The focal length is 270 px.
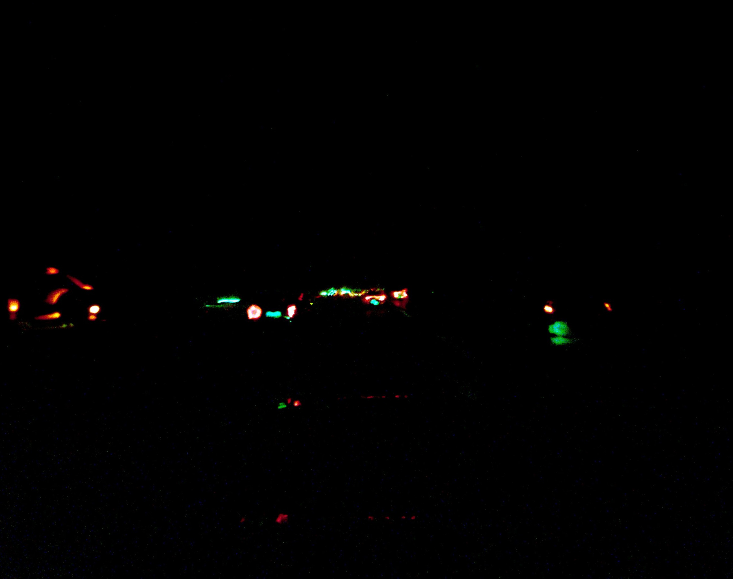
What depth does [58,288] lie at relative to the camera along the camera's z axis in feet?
19.7

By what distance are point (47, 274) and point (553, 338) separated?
10.4m

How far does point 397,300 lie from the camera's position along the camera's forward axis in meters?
38.0

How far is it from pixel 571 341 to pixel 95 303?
1038cm

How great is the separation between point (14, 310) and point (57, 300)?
28.8 inches

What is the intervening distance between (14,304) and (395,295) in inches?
1354

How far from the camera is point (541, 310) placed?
5.75 meters

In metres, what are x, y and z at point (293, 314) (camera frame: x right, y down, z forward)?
(-2.39, 0.80, 8.35)

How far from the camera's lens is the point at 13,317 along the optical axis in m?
5.16

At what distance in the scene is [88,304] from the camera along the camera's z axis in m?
6.52

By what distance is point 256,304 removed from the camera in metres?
8.21

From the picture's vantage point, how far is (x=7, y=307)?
16.8 ft

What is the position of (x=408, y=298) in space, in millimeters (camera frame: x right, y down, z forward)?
(5088, 1472, 37937)

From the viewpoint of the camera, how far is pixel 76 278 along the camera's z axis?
20.9 feet

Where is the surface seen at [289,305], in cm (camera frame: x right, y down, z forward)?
(-254, 54, 849)

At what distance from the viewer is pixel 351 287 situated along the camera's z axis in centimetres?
6117
